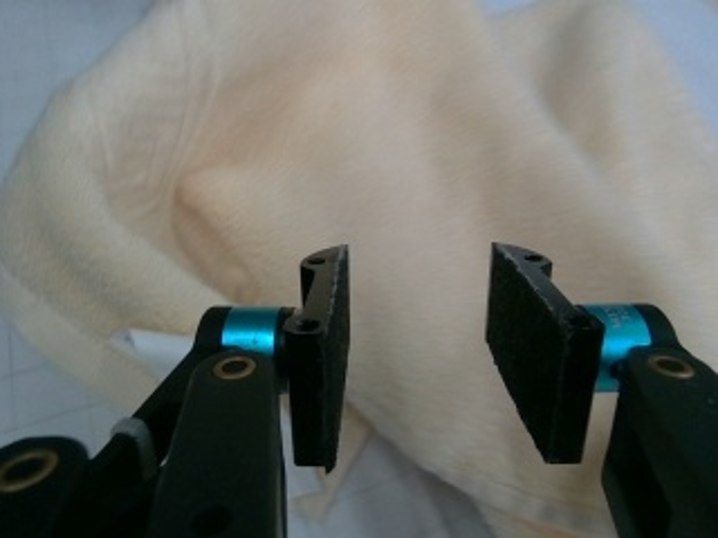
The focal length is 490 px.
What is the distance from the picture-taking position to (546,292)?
3.35 inches

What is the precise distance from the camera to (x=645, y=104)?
0.278 m

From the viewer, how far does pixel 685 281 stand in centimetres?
21.4

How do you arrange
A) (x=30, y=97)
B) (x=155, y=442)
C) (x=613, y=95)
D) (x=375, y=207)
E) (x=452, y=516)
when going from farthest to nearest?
(x=613, y=95), (x=30, y=97), (x=375, y=207), (x=452, y=516), (x=155, y=442)

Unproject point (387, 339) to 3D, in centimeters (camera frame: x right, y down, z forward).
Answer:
(1.1, 2.7, 18.6)

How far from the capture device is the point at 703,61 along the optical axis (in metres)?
0.308

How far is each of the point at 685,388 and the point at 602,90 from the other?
0.854 feet

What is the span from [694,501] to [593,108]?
26.4cm

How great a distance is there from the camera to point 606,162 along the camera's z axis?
0.819 feet

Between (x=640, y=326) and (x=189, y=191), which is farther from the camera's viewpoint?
(x=189, y=191)

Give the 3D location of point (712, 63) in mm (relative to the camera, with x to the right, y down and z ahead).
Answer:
(228, -133, 307)

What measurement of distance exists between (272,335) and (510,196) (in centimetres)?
16.7

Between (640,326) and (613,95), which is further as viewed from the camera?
(613,95)

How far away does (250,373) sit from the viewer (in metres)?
0.068

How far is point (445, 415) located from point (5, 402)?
0.152m

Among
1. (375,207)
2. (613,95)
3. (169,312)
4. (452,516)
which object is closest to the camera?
(169,312)

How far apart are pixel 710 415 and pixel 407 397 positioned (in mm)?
124

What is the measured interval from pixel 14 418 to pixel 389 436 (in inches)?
5.02

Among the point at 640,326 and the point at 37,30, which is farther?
the point at 37,30

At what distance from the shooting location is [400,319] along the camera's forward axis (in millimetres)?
189

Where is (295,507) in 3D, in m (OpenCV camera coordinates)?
(-0.021, 0.079, 0.160)

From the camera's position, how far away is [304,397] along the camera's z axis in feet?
0.240

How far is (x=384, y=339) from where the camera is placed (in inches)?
7.32
